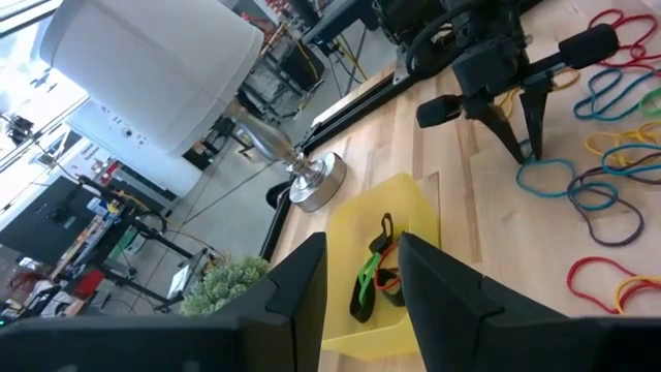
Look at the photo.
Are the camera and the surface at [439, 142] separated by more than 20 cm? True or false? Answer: True.
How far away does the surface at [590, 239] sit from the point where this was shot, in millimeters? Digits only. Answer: 267
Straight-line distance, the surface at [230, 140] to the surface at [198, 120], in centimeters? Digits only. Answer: 555.1
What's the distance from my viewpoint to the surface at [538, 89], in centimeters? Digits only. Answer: 32.3
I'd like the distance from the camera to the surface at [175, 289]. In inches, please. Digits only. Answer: 127.0
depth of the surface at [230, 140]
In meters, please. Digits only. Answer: 5.732
